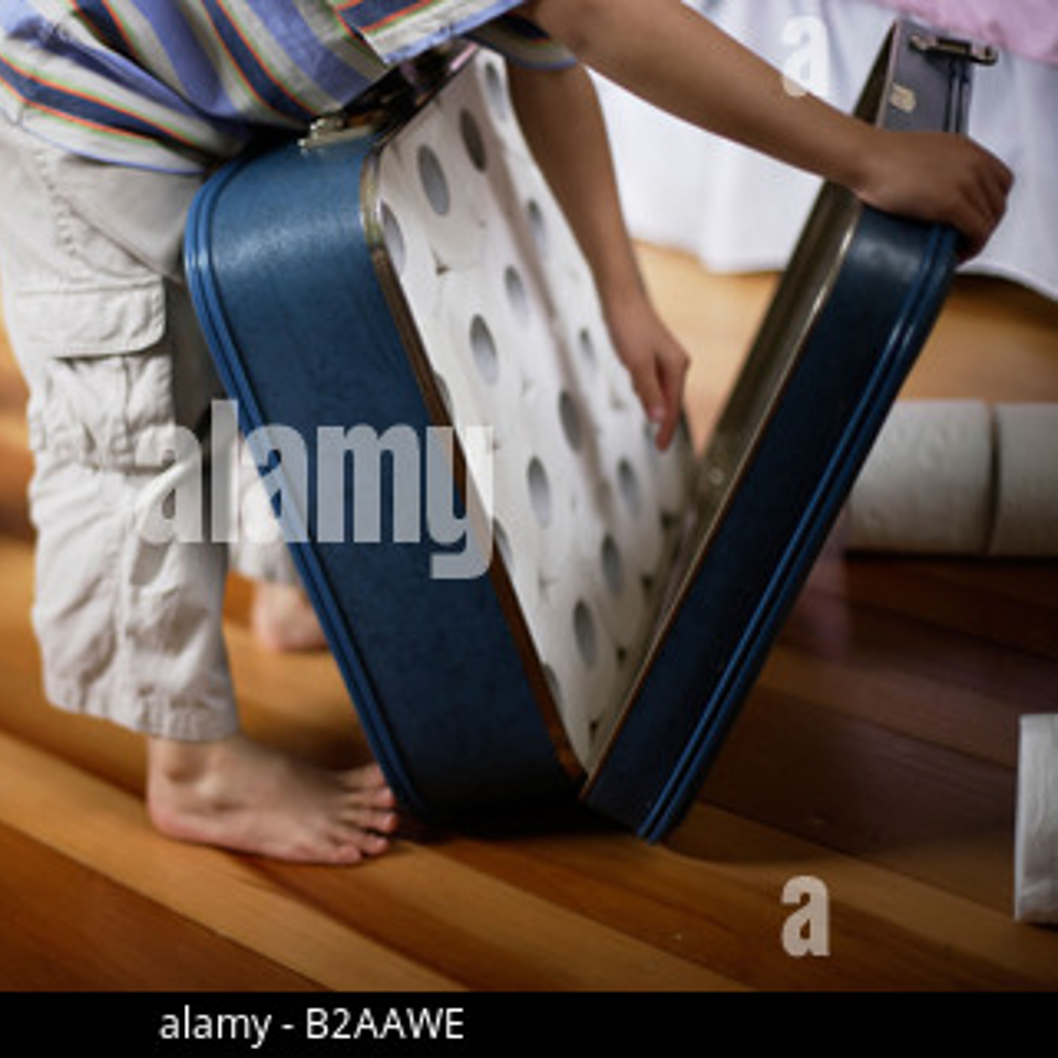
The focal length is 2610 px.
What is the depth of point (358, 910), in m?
1.604
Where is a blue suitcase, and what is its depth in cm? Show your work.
Position in the image: (537, 441)
Endpoints: (391, 84), (689, 805)
Size in the image = sqrt((689 - 391)^2 + (805 - 84)^2) = 780 px
True size: about 46.0 cm
Depth = focal length * true size / size in the image = 2610 * 46.0 / 780 = 153.9 cm
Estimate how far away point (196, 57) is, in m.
1.486
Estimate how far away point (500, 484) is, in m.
1.544
